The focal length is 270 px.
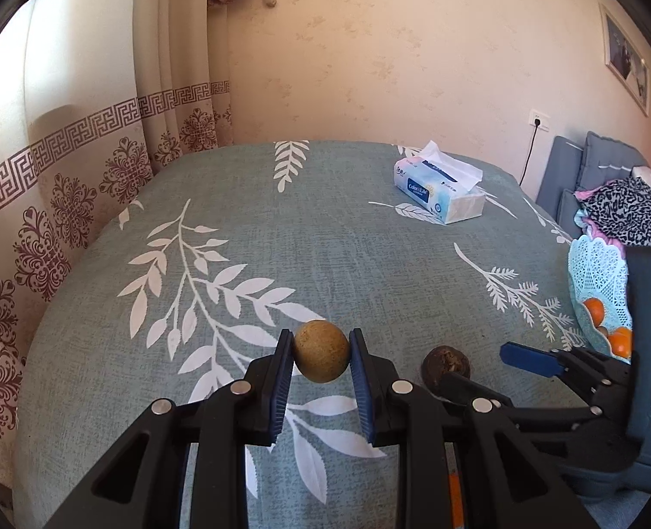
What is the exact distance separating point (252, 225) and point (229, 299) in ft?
0.370

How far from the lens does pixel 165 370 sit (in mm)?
171

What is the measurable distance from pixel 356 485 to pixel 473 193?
366 mm

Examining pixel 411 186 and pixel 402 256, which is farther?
pixel 411 186

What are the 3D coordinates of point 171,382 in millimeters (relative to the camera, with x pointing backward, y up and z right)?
(-165, -90, -119)

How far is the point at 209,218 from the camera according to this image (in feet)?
1.050

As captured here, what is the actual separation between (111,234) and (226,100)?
0.807 m

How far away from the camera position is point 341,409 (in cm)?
16.4

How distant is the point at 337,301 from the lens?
0.238 metres

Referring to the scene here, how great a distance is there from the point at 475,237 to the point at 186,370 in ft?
1.189

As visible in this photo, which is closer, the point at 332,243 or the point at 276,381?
the point at 276,381

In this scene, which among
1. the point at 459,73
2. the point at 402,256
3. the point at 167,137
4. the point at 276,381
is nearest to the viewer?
the point at 276,381

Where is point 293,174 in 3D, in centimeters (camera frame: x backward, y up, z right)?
(-41.1, 14.6, -5.2)

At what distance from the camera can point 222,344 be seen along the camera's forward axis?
19.7 centimetres

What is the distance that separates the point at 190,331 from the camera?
0.660 feet

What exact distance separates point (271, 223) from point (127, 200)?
0.340m

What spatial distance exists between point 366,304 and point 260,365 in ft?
0.522

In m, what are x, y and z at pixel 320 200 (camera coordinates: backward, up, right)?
(-0.363, 0.089, -0.006)

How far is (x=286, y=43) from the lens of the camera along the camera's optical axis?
29.67 inches

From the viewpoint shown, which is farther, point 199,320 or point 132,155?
point 132,155

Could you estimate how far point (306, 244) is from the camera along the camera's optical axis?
0.955ft

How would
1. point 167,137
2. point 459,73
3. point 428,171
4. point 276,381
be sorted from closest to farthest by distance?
1. point 276,381
2. point 428,171
3. point 167,137
4. point 459,73

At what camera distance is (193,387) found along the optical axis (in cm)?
16.5
